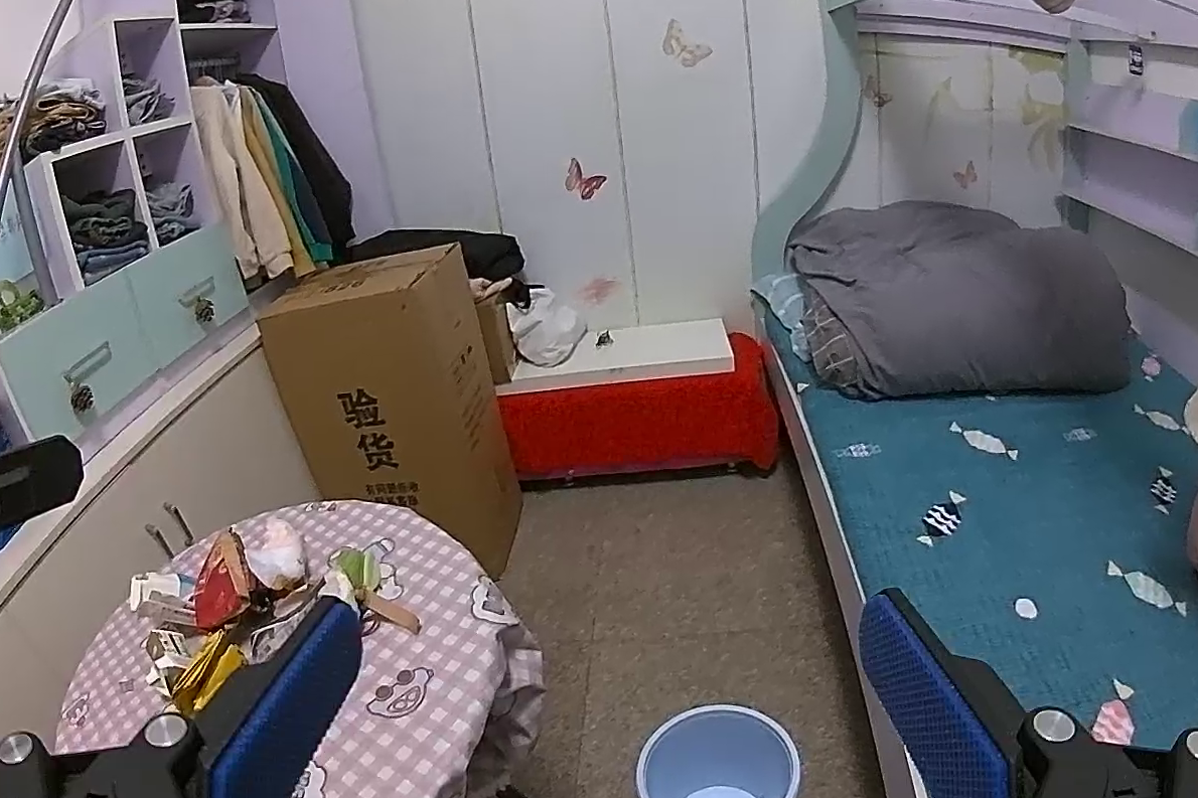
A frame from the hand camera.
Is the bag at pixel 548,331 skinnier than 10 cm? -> No.
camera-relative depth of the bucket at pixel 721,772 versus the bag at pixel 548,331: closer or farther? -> Closer.
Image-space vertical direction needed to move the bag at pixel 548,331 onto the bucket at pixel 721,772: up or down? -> Down.
